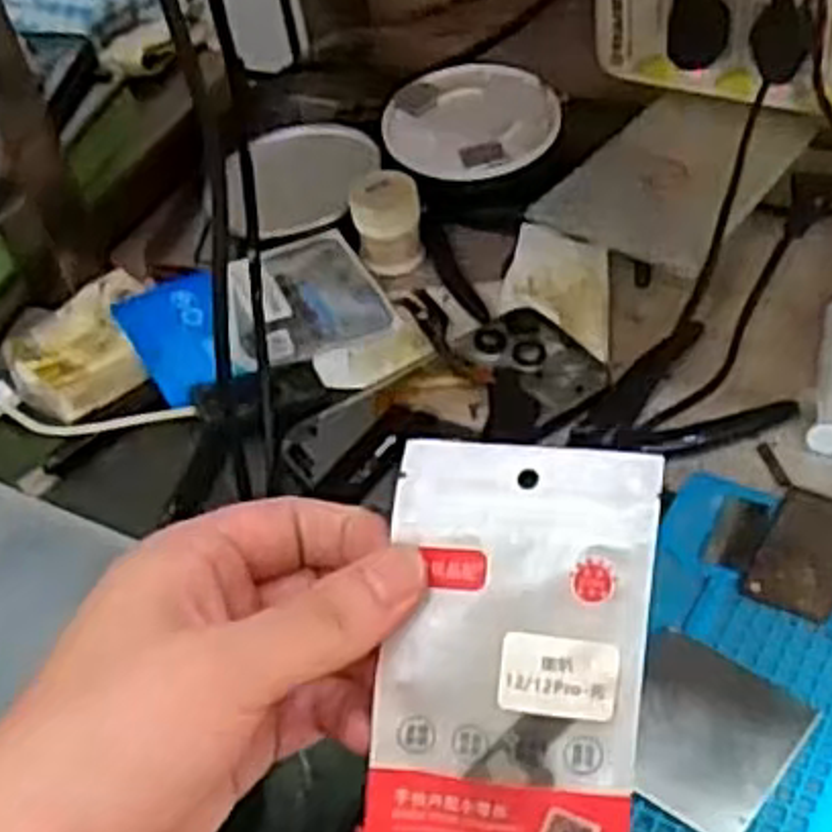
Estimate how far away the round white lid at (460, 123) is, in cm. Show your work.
Opposite edges: (380, 123), (562, 123)
True size ≈ 9.9 cm
Apparent size = 562 − 380 = 182 px
Focal length ≈ 1190 px
Distance from the camera = focal length × true size / apparent size = 1190 × 9.9 / 182 = 64.7 cm
